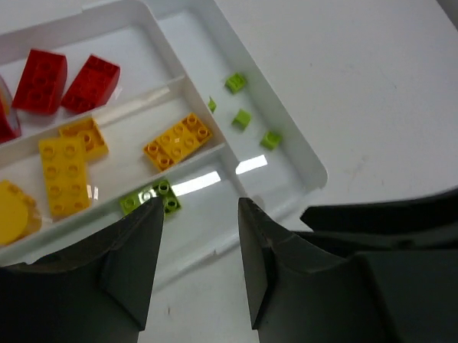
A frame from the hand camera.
Splitting the picture with one vertical line so the yellow brick at 63,153 and the green brick at 235,83 land on different sides, which side gets the yellow brick at 63,153: right or left? Left.
Always grabbing the rightmost remaining item in view, which of the yellow brick at 63,153 or the green brick at 235,83 gets picked second? The yellow brick.
If the picture were mirrored top-to-bottom, would the yellow brick at 63,153 then sit nearer the top edge than the green brick at 235,83? Yes.
Which of the green brick at 235,83 or the yellow brick at 63,153 leaves more empty space between itself and the bottom of the image? The green brick.
